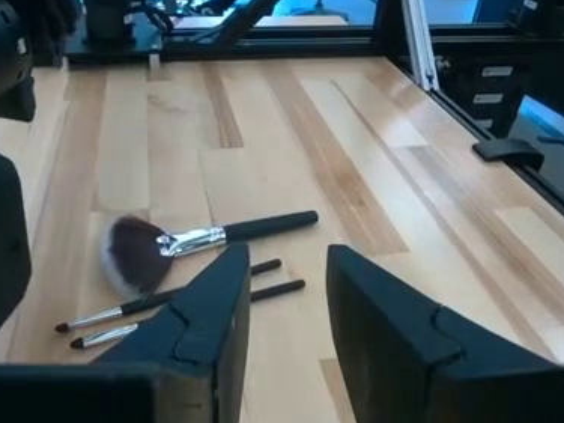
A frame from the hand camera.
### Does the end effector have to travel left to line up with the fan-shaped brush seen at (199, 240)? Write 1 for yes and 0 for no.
1

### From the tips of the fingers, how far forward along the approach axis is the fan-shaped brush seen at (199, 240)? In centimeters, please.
20.8 cm in the pointing direction.

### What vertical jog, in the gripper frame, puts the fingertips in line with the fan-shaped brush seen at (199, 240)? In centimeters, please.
It's 9.6 cm down.

